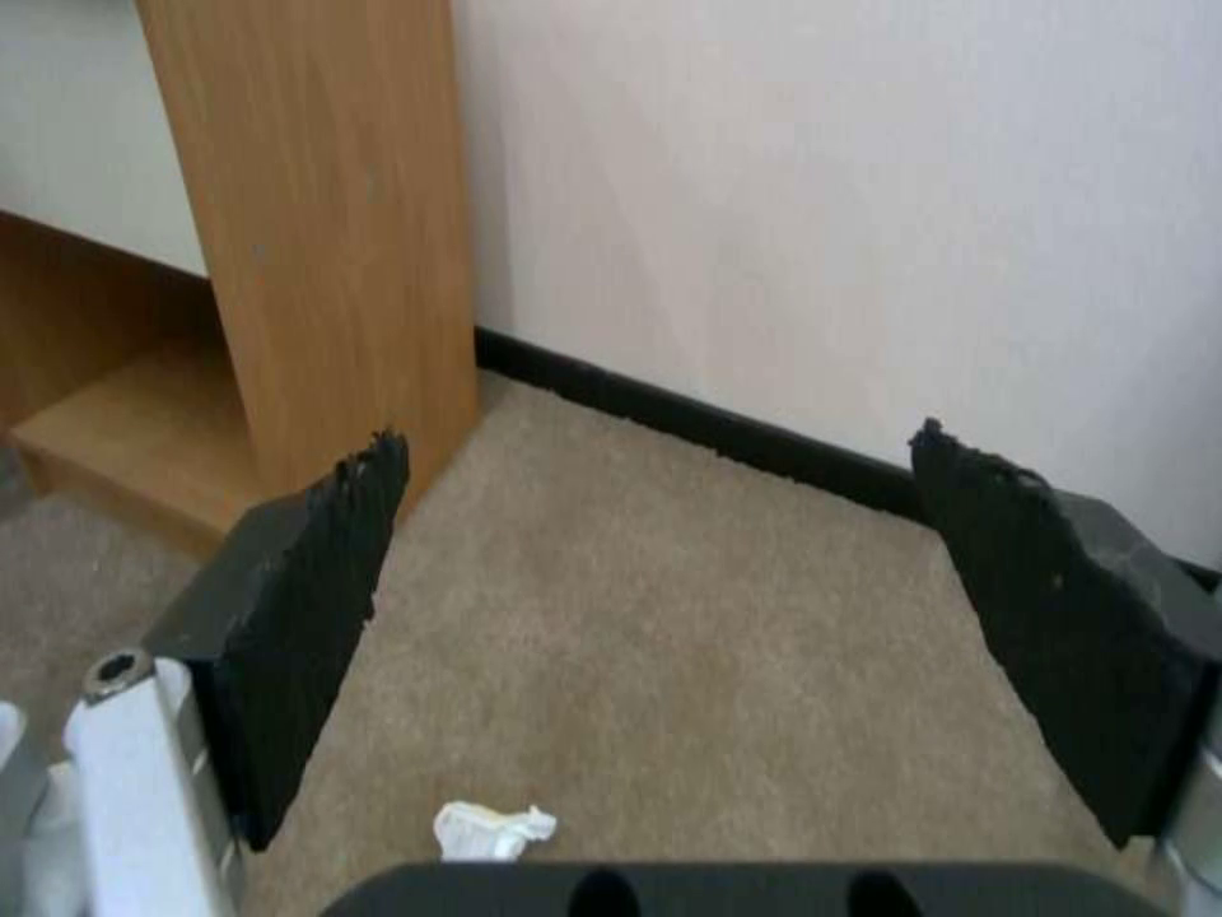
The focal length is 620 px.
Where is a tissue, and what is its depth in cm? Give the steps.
Pixel: (497, 829)
Edge pixels: (433, 831), (554, 831)
Apparent span = 554 - 433 = 121 px
Physical span ≈ 9.2 cm
Distance = focal length × physical span / apparent span = 620 × 9.2 / 121 = 47.1 cm
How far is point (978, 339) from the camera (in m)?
0.62
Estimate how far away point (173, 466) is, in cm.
63.0
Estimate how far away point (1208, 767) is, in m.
0.07
